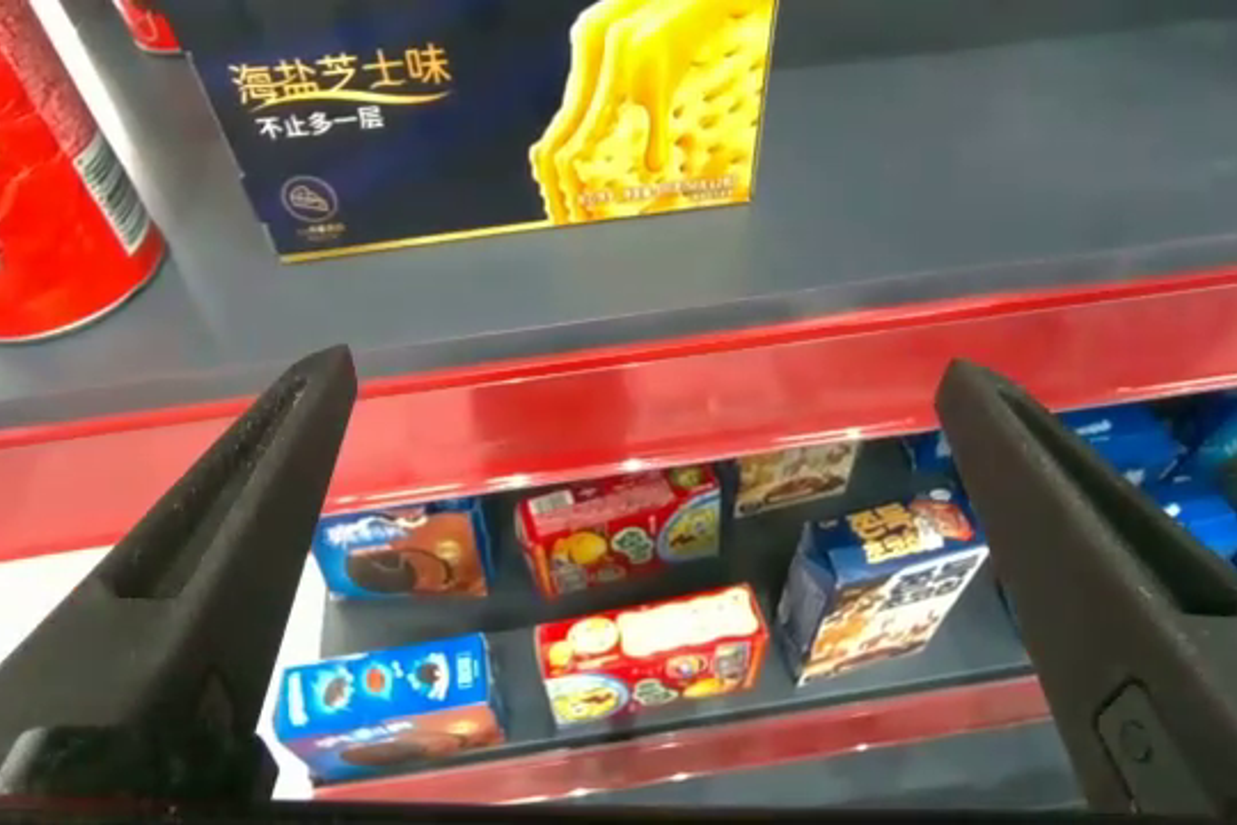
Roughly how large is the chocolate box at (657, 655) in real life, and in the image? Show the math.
Actual size ≈ 14.0 cm
Edge pixels: (544, 678), (766, 634)
Size in pixels = √((766 − 544)² + (678 − 634)²) = 226 px
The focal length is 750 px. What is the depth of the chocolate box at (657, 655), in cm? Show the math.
Depth = focal length × actual size ÷ size in pixels = 750 × 14.0 ÷ 226 = 46.5 cm
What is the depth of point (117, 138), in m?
0.285
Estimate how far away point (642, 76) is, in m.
0.209
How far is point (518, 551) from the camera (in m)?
0.596
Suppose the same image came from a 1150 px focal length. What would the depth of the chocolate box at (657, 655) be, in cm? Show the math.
Depth = focal length × actual size ÷ size in pixels = 1150 × 14.0 ÷ 226 = 71.2 cm
